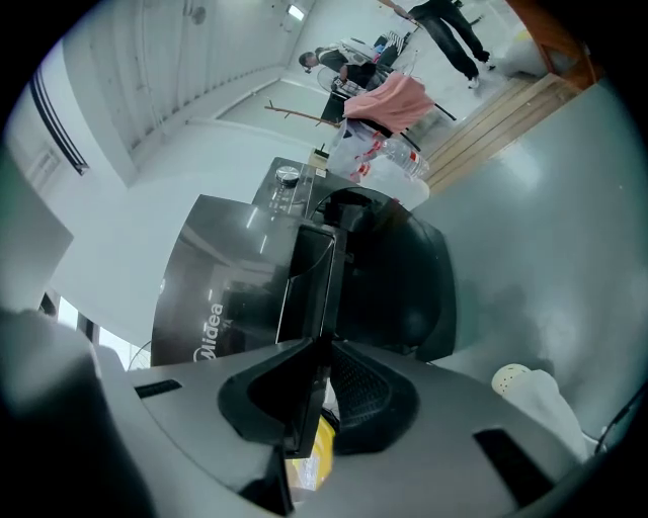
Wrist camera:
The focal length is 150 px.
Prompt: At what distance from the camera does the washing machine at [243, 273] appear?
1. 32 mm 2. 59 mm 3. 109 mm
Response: 3

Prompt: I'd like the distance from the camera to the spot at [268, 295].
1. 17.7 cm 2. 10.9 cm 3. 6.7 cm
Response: 2

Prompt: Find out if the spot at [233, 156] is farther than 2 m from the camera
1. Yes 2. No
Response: 2

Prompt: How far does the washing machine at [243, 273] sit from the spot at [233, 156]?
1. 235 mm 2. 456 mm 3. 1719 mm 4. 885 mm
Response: 3

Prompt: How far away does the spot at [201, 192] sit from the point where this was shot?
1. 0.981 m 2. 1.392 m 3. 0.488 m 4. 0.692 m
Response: 1

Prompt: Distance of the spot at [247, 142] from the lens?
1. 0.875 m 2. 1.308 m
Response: 2

